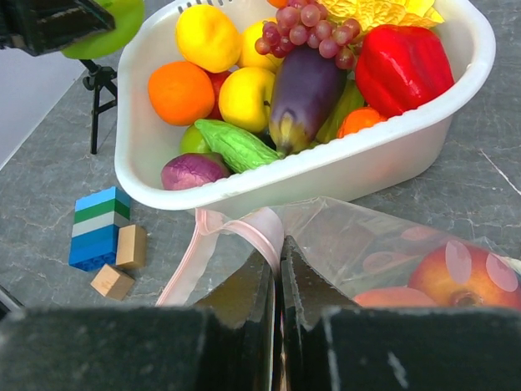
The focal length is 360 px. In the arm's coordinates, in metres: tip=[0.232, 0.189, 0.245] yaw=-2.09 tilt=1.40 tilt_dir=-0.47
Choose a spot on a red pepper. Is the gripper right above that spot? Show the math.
Red pepper: pixel (403, 71)
Where the gripper would land: (348, 331)
Offset right in the picture: about 0.079 m
Offset up in the picture: about 0.176 m
Picture right, in the arm's axes = (cos(yaw), sin(yaw)) = (cos(-2.09), sin(-2.09)) = (-0.496, -0.868)
Picture up, in the arm's axes = (-sin(yaw), cos(yaw)) = (0.868, -0.496)
Move = offset right * picture right + offset up * picture up = 0.079 * (-0.496, -0.868) + 0.176 * (0.868, -0.496) = (0.114, -0.156) m
New position = tip + move = (0.232, 0.189) + (0.114, -0.156) = (0.346, 0.033) m
Length of the move = sqrt(0.114^2 + (-0.156)^2) = 0.193 m
Lined up (within 0.02 m)? 0.193 >= 0.02, so no
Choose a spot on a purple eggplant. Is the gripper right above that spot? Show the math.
Purple eggplant: pixel (310, 79)
Where the gripper would land: (348, 331)
Offset right in the picture: about -0.002 m
Offset up in the picture: about 0.217 m
Picture right, in the arm's axes = (cos(yaw), sin(yaw)) = (cos(-2.09), sin(-2.09)) = (-0.496, -0.868)
Picture up, in the arm's axes = (-sin(yaw), cos(yaw)) = (0.868, -0.496)
Move = offset right * picture right + offset up * picture up = -0.002 * (-0.496, -0.868) + 0.217 * (0.868, -0.496) = (0.189, -0.106) m
New position = tip + move = (0.232, 0.189) + (0.189, -0.106) = (0.421, 0.083) m
Length of the move = sqrt(0.189^2 + (-0.106)^2) = 0.217 m
Lined up (within 0.02 m)? 0.217 >= 0.02, so no
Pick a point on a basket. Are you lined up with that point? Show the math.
Basket: pixel (366, 162)
Where the gripper would land: (348, 331)
Offset right in the picture: about 0.040 m
Offset up in the picture: about 0.122 m
Picture right, in the arm's axes = (cos(yaw), sin(yaw)) = (cos(-2.09), sin(-2.09)) = (-0.496, -0.868)
Picture up, in the arm's axes = (-sin(yaw), cos(yaw)) = (0.868, -0.496)
Move = offset right * picture right + offset up * picture up = 0.040 * (-0.496, -0.868) + 0.122 * (0.868, -0.496) = (0.086, -0.095) m
New position = tip + move = (0.232, 0.189) + (0.086, -0.095) = (0.318, 0.094) m
Length of the move = sqrt(0.086^2 + (-0.095)^2) = 0.128 m
Lined up (within 0.02 m)? 0.128 >= 0.02, so no
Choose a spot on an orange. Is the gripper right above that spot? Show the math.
Orange: pixel (179, 87)
Where the gripper would land: (348, 331)
Offset right in the picture: about -0.147 m
Offset up in the picture: about 0.244 m
Picture right, in the arm's axes = (cos(yaw), sin(yaw)) = (cos(-2.09), sin(-2.09)) = (-0.496, -0.868)
Picture up, in the arm's axes = (-sin(yaw), cos(yaw)) = (0.868, -0.496)
Move = offset right * picture right + offset up * picture up = -0.147 * (-0.496, -0.868) + 0.244 * (0.868, -0.496) = (0.285, 0.007) m
New position = tip + move = (0.232, 0.189) + (0.285, 0.007) = (0.517, 0.196) m
Length of the move = sqrt(0.285^2 + 0.007^2) = 0.285 m
Lined up (within 0.02 m)? 0.285 >= 0.02, so no
